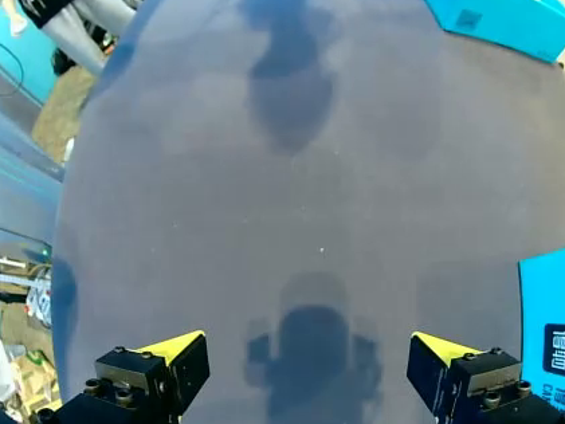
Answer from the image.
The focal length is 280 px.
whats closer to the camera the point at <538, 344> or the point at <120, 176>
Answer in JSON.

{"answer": "point at <538, 344>"}

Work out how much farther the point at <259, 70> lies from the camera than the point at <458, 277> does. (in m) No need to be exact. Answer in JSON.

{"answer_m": 0.11}

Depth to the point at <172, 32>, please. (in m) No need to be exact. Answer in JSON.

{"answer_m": 0.43}

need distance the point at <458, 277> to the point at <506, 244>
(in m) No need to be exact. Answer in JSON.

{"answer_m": 0.08}

